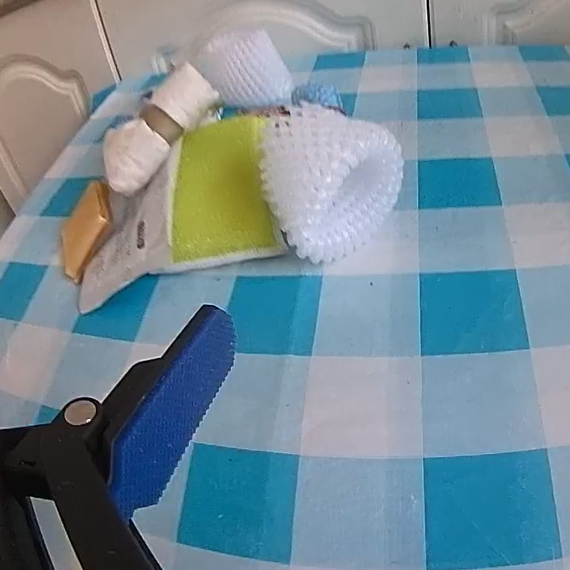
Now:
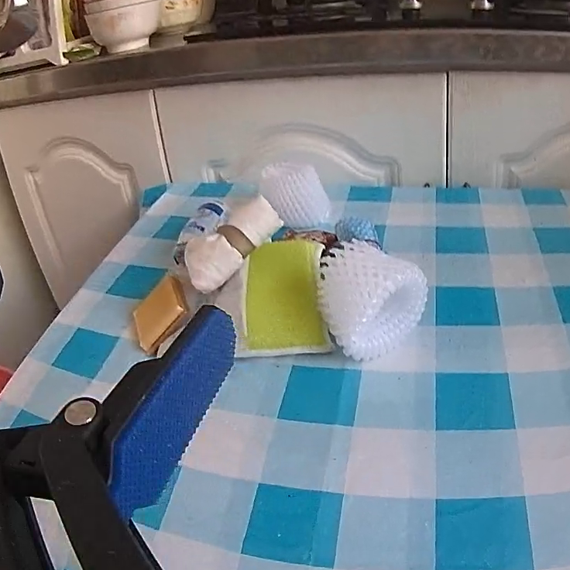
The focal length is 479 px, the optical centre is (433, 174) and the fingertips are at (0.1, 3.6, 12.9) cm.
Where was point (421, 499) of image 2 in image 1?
[404, 459]
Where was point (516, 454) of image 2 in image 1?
[532, 386]
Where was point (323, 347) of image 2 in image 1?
[273, 249]
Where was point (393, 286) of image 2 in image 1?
[354, 157]
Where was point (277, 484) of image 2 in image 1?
[216, 444]
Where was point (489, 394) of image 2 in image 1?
[491, 300]
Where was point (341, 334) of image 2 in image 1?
[291, 228]
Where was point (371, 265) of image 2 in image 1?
[324, 131]
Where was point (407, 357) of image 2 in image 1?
[381, 254]
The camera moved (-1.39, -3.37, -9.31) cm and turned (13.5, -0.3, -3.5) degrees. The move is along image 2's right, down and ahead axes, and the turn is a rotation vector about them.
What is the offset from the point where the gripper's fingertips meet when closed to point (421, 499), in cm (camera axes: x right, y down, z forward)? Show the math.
Match in image 1: (404, 459)
Lens distortion: too large to triangulate
Depth: about 24.7 cm
Right of the camera: about -0.7 cm
Down from the camera: about 20.1 cm
Offset = (right, down, depth) - fingertips = (-0.7, 20.1, 24.7) - (0.1, 3.6, 12.9) = (-0.8, 16.5, 11.8) cm
Would closing now pinch that exact spot? no
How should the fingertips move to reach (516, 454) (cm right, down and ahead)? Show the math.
Match in image 1: (532, 386)
Lens distortion: too large to triangulate
Depth: about 27.9 cm
Right of the camera: about 5.6 cm
Down from the camera: about 18.9 cm
Offset = (right, down, depth) - fingertips = (5.6, 18.9, 27.9) - (0.1, 3.6, 12.9) = (5.5, 15.3, 15.0) cm
Would closing now pinch that exact spot? no
